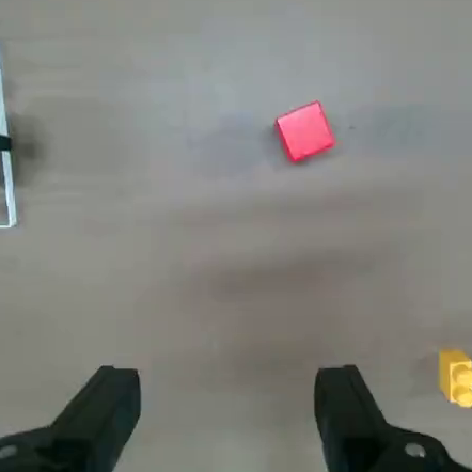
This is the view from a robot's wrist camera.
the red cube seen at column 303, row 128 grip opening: 5.0 centimeters
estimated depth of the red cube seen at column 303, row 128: 42.0 centimeters
